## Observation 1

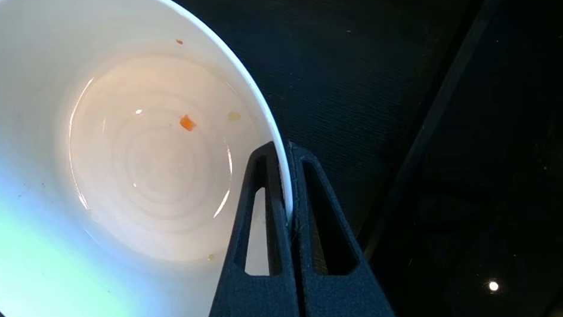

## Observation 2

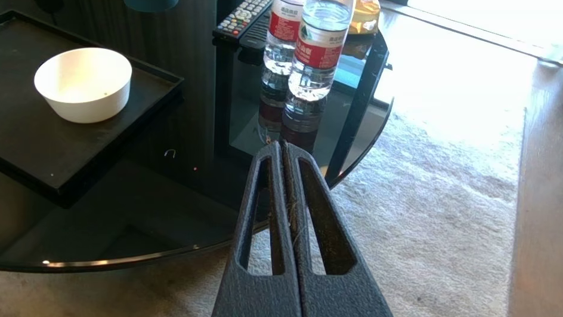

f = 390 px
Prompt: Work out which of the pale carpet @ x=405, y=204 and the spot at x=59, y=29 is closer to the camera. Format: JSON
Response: {"answer": "spot at x=59, y=29"}

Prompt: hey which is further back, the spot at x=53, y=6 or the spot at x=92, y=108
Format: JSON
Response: {"answer": "spot at x=53, y=6"}

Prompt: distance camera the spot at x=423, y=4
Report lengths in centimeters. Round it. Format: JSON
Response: {"answer_cm": 191}

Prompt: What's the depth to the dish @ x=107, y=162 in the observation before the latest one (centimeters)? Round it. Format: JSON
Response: {"answer_cm": 16}

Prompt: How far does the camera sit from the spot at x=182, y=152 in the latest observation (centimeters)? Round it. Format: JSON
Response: {"answer_cm": 48}

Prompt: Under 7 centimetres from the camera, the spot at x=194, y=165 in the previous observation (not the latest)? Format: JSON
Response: {"answer": false}

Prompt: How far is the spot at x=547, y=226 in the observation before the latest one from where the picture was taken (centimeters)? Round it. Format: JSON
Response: {"answer_cm": 16}

